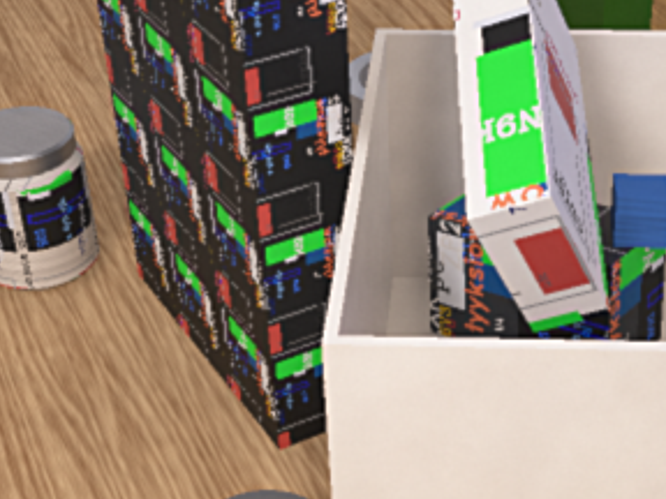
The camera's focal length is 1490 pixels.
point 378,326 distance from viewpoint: 829 millimetres
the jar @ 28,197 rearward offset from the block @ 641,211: 156 millimetres
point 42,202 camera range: 917 millimetres
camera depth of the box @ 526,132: 653 millimetres
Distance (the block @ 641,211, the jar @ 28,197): 374 millimetres
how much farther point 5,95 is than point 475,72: 498 millimetres
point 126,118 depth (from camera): 882 millimetres
